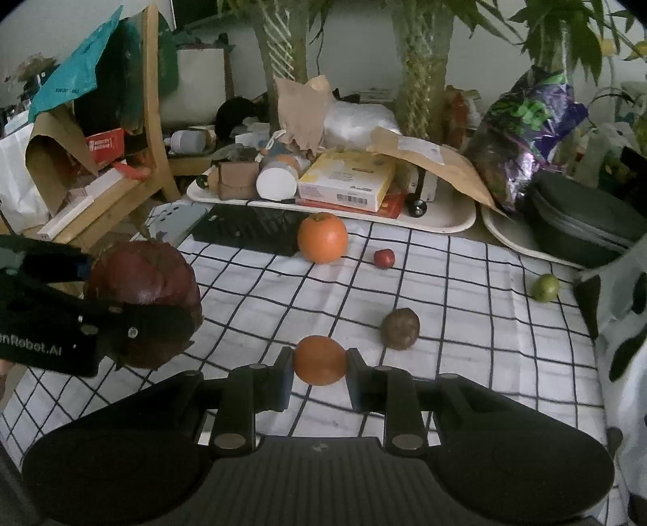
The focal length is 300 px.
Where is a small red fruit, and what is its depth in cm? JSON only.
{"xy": [383, 258], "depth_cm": 29.5}
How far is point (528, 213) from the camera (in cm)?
30.2
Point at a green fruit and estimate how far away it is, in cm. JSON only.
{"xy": [545, 287], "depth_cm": 24.2}
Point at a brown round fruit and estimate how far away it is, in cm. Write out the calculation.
Position in the image: (400, 329)
Edges: (396, 308), (403, 350)
Span in the image = sqrt((403 - 396)**2 + (350 - 308)**2) = 43 px
Physical span ~ 3.3 cm
Depth = focal length * physical span / span in the image = 300 * 3.3 / 43 = 23.0 cm
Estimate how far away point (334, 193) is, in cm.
36.8
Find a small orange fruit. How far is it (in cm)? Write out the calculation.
Position in the image: (320, 360)
Edges: (319, 336), (319, 386)
Span in the image = 386 - 336 = 50 px
Physical span ~ 2.4 cm
Depth = focal length * physical span / span in the image = 300 * 2.4 / 50 = 14.4 cm
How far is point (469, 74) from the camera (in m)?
0.645
